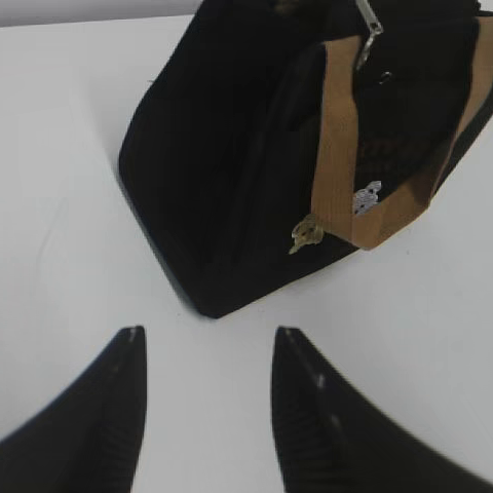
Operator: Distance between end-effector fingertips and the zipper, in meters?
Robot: The zipper is 0.209 meters away.
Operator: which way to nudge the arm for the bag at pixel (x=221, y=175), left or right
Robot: Easy: right.
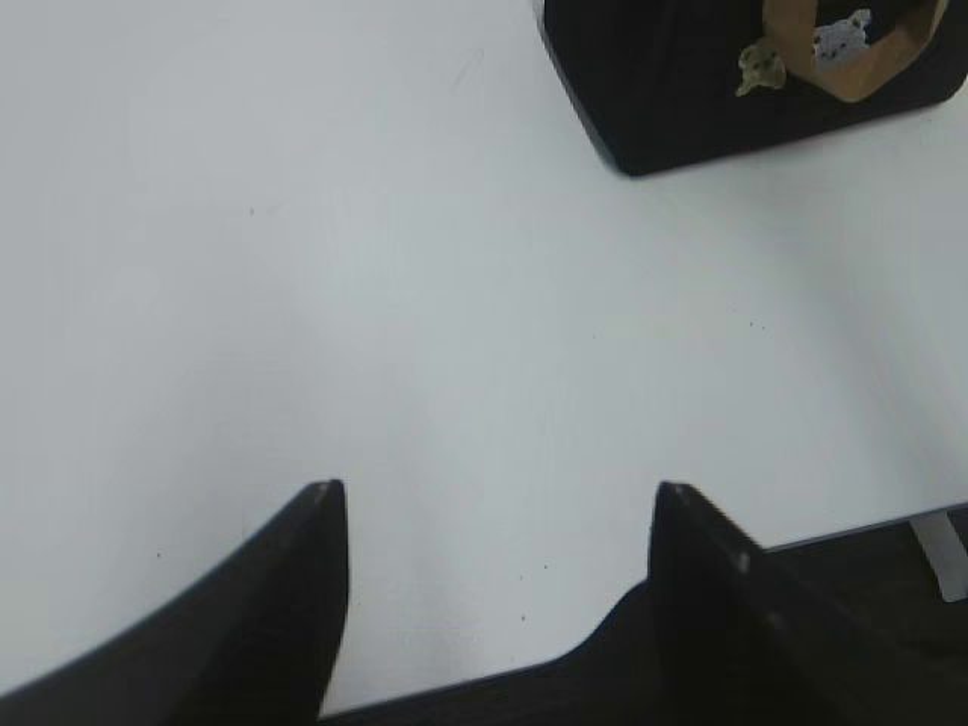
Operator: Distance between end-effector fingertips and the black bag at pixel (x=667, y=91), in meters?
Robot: The black bag at pixel (x=667, y=91) is 0.360 meters away.
